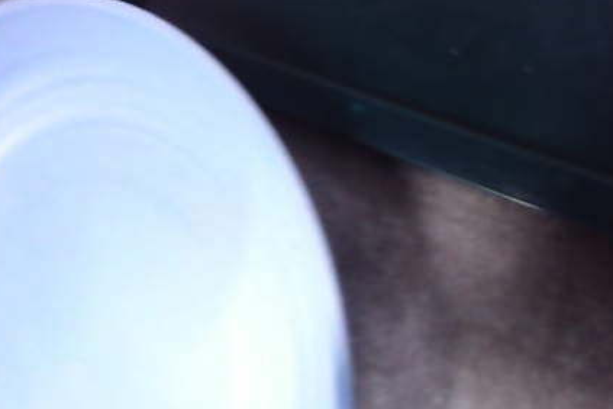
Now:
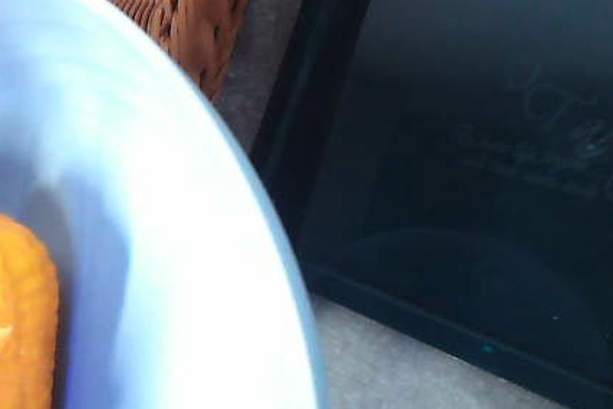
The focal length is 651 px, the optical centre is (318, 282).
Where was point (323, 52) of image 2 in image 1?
out of view
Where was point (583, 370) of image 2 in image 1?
[482, 136]
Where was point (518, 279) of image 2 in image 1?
[399, 13]
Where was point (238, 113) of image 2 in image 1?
out of view
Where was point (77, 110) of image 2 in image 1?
out of view
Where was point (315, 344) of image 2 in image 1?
moved
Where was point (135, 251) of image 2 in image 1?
out of view
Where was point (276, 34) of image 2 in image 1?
out of view
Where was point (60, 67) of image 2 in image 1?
out of view
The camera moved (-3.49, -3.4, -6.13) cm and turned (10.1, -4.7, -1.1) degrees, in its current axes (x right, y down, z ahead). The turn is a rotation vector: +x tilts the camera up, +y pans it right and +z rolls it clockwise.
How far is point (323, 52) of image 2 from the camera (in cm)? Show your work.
In image 1: out of view, so can't triangulate
Estimated depth: about 28.0 cm
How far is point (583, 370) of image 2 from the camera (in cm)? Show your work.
In image 1: (482, 136)
Lens distortion: small
With the camera's turn undone = (482, 136) rotated by (-10.1, 4.7, 1.1) degrees = (537, 255)
Parallax in y = 255 - 370 = -115 px
Pixels from centre = 255 - 282 = -27 px
Depth = (focal length * move down - pixels from centre * move ahead) / parallax = (651 * (-3.4) - (-27) * (-6.13)) / (-115) = (-2213.4 - 165.51) / (-115) = -2378.91 / (-115) = 20.7 cm
